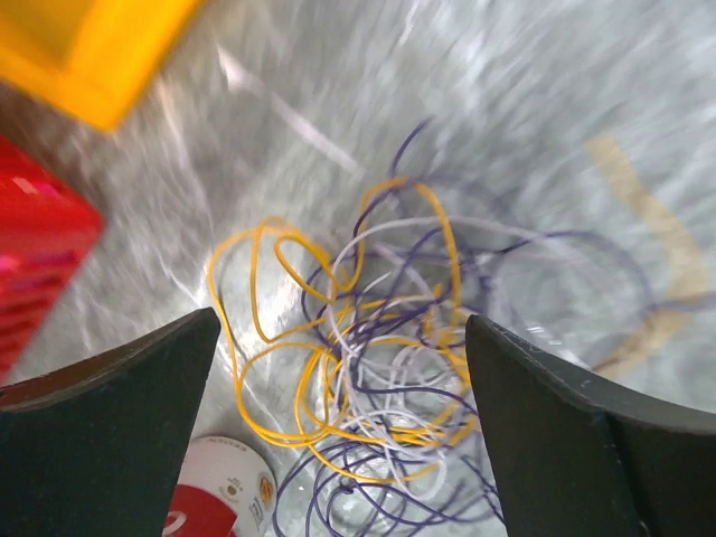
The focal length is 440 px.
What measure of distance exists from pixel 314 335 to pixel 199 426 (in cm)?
8.7

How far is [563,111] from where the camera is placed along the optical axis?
21.9 centimetres

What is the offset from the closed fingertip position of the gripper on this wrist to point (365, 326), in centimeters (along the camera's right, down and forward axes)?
(1.1, 1.2, 8.8)

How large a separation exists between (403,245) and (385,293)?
0.090ft

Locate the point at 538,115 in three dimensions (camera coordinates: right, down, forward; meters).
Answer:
(0.092, -0.079, 0.220)

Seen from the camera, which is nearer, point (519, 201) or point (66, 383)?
point (66, 383)

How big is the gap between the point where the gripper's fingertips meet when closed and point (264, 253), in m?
0.10

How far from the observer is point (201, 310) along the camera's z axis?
14.3cm

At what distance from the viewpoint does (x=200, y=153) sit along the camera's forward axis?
9.21 inches

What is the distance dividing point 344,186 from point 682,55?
17.9 centimetres

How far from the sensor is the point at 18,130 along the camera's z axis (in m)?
0.24

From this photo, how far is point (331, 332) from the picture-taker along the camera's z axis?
0.24 meters

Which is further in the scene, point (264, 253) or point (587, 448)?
point (264, 253)

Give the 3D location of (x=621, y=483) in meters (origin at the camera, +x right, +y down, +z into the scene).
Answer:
(0.038, 0.031, 0.062)

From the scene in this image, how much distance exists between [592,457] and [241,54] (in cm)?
23.4

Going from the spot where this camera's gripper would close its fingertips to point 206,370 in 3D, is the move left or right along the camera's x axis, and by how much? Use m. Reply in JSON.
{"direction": "left", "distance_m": 0.043}

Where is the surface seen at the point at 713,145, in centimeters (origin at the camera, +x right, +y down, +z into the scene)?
(17.8, -6.3, 21.6)

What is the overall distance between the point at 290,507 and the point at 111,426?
7.66 inches

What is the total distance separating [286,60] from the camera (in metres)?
0.23

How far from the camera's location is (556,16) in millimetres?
215

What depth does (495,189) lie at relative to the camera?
22.5cm

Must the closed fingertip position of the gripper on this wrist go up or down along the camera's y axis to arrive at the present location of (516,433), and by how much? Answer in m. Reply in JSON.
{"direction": "down", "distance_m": 0.021}

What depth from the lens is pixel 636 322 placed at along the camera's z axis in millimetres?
227

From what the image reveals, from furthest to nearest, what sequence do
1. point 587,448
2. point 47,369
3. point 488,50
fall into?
point 47,369 > point 488,50 > point 587,448

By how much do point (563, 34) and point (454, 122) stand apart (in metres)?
0.07

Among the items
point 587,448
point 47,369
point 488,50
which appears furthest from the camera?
point 47,369
